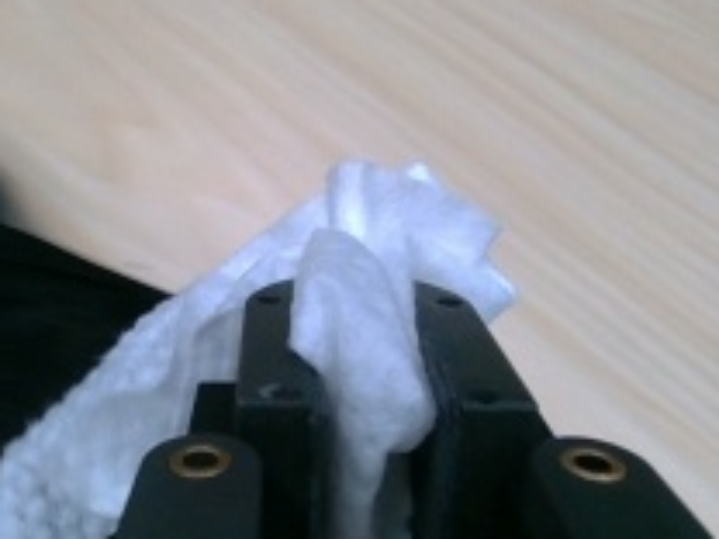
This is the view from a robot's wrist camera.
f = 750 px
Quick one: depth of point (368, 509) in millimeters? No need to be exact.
81 millimeters
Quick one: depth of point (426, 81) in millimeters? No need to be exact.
236 millimeters
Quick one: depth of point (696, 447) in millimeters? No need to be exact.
172 millimeters
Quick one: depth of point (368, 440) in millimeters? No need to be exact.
77 millimeters
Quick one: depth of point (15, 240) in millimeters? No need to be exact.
144 millimeters
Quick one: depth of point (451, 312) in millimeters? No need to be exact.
91 millimeters
